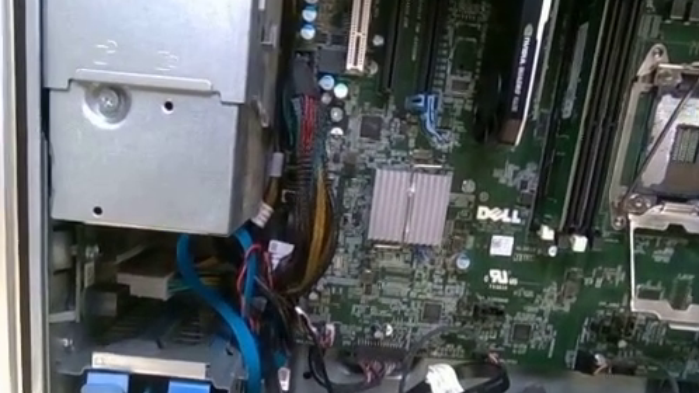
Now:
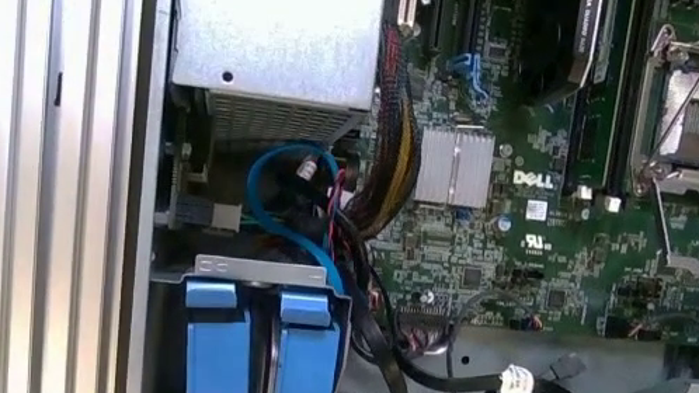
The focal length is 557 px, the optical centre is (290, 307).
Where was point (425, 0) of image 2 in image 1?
[378, 41]
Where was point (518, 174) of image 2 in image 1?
[482, 210]
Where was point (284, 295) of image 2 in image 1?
[172, 384]
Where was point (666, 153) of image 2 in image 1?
[649, 184]
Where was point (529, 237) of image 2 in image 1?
[493, 272]
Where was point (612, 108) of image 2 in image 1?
[574, 147]
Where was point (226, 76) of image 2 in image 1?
[97, 210]
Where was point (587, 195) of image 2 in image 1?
[548, 236]
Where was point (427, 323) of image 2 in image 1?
[384, 355]
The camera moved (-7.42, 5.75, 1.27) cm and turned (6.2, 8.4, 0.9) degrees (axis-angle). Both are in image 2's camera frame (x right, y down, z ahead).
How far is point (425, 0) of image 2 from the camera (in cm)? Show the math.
Match in image 1: (378, 41)
Lens distortion: small
With the camera's turn undone = (378, 41) rotated by (-6.2, -8.4, -0.9) degrees = (290, 114)
Parallax in x = 290 - 425 = -135 px
Pixels from centre = 290 - 290 = 0 px
Depth = (focal length × move right - pixels from centre × move ahead) / parallax = (557 × (-7.42) - 0 × 1.27) / (-135) = (-4132.94 - 0) / (-135) = -4132.94 / (-135) = 30.6 cm
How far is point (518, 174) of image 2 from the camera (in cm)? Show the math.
Match in image 1: (482, 210)
Lens distortion: small
With the camera's turn undone = (482, 210) rotated by (-6.2, -8.4, -0.9) degrees = (392, 272)
Parallax in x = 392 - 518 = -126 px
Pixels from centre = 392 - 290 = 102 px
Depth = (focal length × move right - pixels from centre × move ahead) / parallax = (557 × (-7.42) - 102 × 1.27) / (-126) = (-4132.94 - 129.54) / (-126) = -4262.48 / (-126) = 33.8 cm
